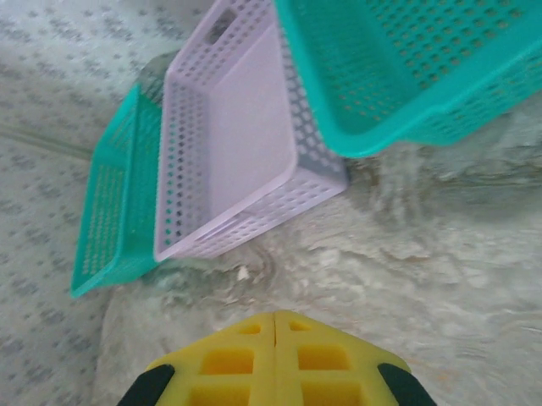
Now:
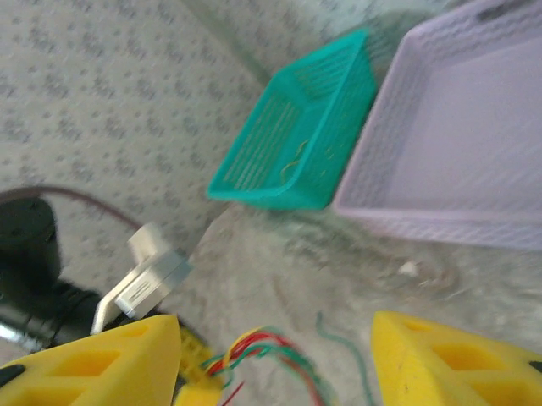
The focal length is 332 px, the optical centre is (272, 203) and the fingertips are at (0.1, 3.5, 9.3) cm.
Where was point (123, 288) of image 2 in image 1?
out of view
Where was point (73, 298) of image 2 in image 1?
out of view
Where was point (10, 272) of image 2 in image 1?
out of view
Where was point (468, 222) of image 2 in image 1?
[237, 217]
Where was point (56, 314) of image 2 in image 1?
out of view
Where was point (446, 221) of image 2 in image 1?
[220, 225]
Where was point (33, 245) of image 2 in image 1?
out of view
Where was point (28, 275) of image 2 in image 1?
out of view
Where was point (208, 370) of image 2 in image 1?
out of view
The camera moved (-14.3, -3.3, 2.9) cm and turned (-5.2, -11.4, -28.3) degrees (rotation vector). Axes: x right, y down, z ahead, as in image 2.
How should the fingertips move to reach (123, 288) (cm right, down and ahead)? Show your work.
Match in image 1: out of view, so can't triangulate
Depth ~ 22.8 cm
Right of the camera = (x - centre x) * depth / focal length = (123 - 272) * 22.8 / 332 = -10.2 cm
Down from the camera = (y - centre y) * depth / focal length = (288 - 203) * 22.8 / 332 = 5.8 cm
Offset = (right, down, depth) - fingertips = (-10.2, 5.8, 22.8) - (0.1, 3.5, 9.3) = (-10.3, 2.3, 13.5) cm
Is that point where the fingertips would close? no
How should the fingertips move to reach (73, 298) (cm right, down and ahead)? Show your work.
Match in image 1: out of view, so can't triangulate
Depth ~ 26.5 cm
Right of the camera ~ -16.1 cm
Down from the camera ~ 7.7 cm
Offset = (right, down, depth) - fingertips = (-16.1, 7.7, 26.5) - (0.1, 3.5, 9.3) = (-16.2, 4.2, 17.2) cm
Is that point where the fingertips would close? no
